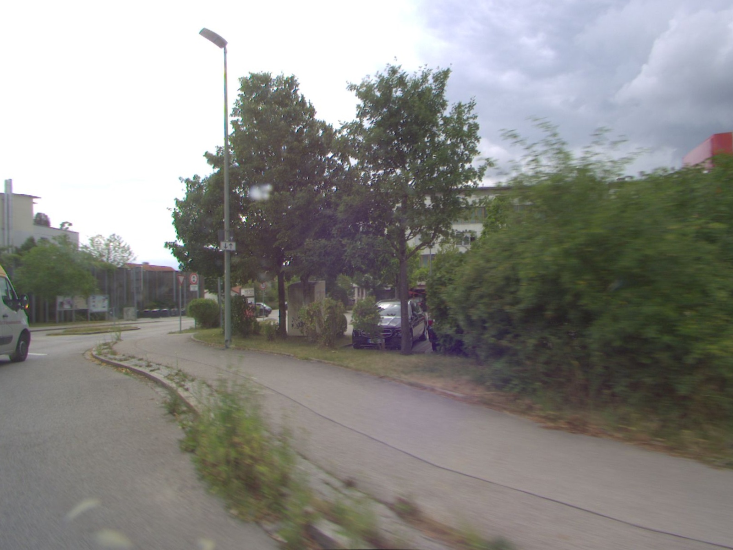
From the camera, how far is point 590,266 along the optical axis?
4.61m

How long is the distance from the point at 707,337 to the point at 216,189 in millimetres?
13319

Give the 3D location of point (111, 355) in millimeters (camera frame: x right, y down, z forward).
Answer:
(-6477, 1975, 11423)

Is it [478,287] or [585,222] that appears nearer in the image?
[585,222]

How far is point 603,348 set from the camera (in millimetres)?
4355

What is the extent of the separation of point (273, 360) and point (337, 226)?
494 cm

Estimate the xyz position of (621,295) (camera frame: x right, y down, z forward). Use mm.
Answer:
(2426, 190, 4262)

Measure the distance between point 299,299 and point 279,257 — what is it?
1767mm

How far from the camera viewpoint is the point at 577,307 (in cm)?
505

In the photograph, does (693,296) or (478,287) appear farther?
(478,287)

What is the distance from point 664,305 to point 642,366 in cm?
80

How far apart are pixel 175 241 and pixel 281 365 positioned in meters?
8.10

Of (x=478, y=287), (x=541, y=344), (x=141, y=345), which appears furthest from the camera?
(x=141, y=345)

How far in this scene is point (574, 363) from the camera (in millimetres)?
4908

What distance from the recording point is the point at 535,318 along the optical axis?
5.33m

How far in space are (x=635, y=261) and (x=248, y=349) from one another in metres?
9.63

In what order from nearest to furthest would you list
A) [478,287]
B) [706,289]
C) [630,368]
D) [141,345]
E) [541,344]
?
[706,289] < [630,368] < [541,344] < [478,287] < [141,345]

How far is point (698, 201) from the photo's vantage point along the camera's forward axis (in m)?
5.72

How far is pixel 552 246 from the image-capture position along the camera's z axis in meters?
4.55

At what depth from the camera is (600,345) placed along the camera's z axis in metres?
4.42

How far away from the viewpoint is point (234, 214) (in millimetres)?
14504

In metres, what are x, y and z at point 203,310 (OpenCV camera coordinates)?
(-8.92, 1.91, 24.67)

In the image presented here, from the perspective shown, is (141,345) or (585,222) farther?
(141,345)
